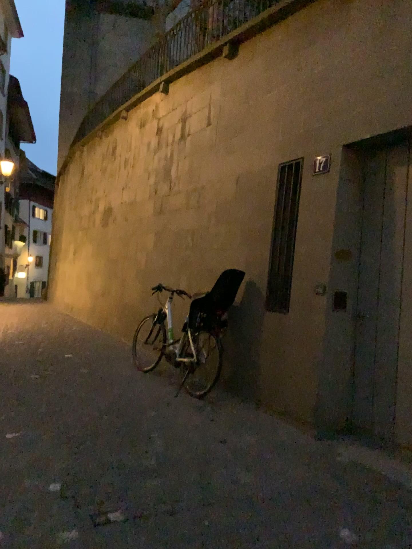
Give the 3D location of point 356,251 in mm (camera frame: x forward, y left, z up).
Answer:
(3729, -1232, 144)

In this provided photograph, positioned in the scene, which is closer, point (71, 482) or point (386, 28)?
point (71, 482)

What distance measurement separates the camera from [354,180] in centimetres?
373

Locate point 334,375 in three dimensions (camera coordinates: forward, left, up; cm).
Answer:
(377, -107, -88)

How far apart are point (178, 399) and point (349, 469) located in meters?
1.85

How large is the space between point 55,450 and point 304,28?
164 inches

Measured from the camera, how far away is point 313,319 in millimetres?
3787

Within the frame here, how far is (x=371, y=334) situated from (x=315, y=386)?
0.61m

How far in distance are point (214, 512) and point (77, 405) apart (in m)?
2.07

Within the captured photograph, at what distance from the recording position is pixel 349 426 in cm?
378

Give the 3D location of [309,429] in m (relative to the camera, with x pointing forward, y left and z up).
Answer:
(3.73, -0.85, -1.31)

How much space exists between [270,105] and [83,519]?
155 inches

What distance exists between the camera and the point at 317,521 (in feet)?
7.95

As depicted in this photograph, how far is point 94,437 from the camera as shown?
136 inches

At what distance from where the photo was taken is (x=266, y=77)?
4.78 metres

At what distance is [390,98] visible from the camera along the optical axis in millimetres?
3322

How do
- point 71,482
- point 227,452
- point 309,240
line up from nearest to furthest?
point 71,482 < point 227,452 < point 309,240

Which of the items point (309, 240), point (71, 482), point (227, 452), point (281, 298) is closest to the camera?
point (71, 482)

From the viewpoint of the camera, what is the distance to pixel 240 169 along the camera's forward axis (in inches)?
196

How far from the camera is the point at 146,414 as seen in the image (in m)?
3.99

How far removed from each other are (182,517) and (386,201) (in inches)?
105

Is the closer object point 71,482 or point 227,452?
point 71,482
